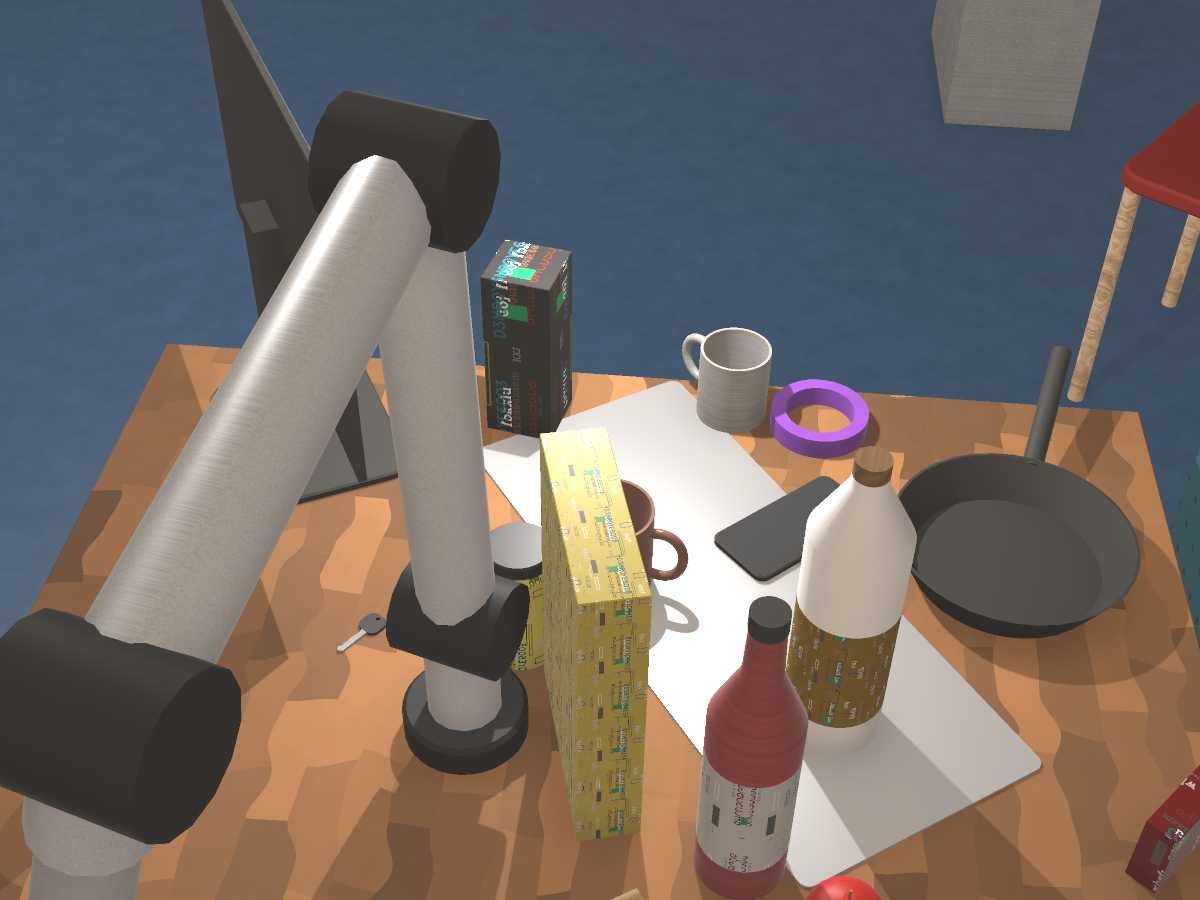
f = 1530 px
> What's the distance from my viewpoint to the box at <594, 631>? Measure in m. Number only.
1.1
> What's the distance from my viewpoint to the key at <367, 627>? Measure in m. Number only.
1.4
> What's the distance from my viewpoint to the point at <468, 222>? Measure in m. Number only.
1.0
